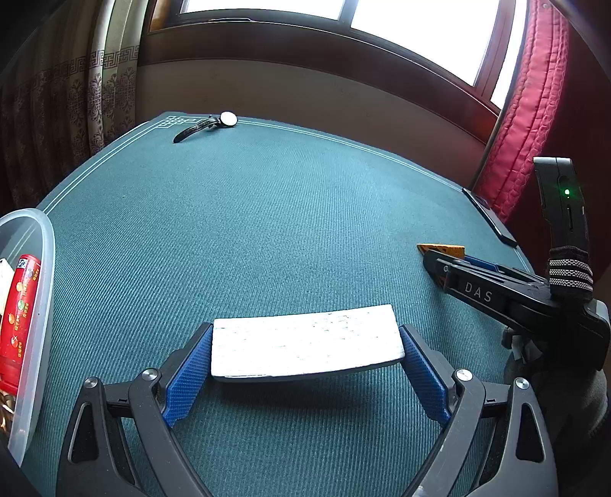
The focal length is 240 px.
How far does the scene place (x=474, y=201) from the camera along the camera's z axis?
388mm

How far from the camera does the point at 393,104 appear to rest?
47.9cm

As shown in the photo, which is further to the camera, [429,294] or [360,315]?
[429,294]

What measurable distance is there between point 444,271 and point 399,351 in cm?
10.3

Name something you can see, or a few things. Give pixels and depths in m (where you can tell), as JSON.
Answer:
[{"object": "green table", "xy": [267, 229], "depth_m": 0.181}, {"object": "red curtain", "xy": [527, 114]}, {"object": "orange block", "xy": [442, 249], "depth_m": 0.195}, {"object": "white block", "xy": [305, 345], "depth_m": 0.099}]

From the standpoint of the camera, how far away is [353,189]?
0.261m

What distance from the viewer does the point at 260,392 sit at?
103mm

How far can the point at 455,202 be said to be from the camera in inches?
13.79

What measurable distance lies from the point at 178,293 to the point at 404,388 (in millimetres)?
151

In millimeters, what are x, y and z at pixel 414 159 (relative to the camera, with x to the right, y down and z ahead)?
(311, -280, 576)

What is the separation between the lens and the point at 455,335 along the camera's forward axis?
0.505 ft

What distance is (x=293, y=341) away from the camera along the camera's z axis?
0.331 feet

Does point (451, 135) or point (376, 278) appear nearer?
point (376, 278)

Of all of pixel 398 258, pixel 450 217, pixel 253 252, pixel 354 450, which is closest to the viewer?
pixel 354 450

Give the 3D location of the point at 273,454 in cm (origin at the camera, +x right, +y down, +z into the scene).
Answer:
(-1.5, 9.3, 8.1)

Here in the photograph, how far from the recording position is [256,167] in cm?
24.6

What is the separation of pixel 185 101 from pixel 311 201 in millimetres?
566

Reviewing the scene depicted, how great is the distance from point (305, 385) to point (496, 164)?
66.8cm
